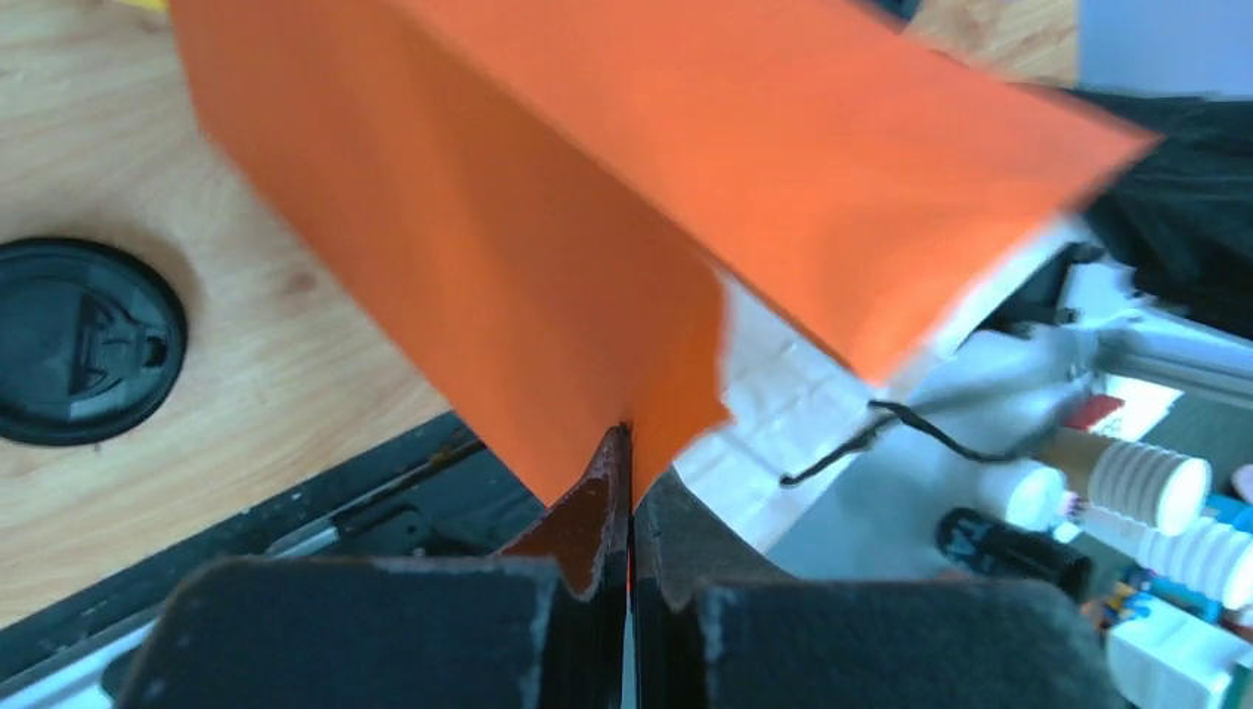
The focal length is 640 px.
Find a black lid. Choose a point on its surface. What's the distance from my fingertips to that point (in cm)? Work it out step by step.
Where the fingertips would meet: pixel (632, 435), depth ≈ 14.9 cm
Black lid: pixel (93, 321), depth ≈ 29.7 cm
Ahead = object depth - fingertip depth = 29.7 - 14.9 = 14.8 cm
Right of the fingertips ≈ -25.5 cm
Down from the fingertips ≈ -3.6 cm
Straight-line distance = √(ahead² + right² + down²) = √(14.8² + (-25.5)² + (-3.6)²) = 29.7 cm
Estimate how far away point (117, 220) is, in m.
0.326
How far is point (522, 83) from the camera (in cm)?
12.8
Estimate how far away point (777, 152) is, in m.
0.120
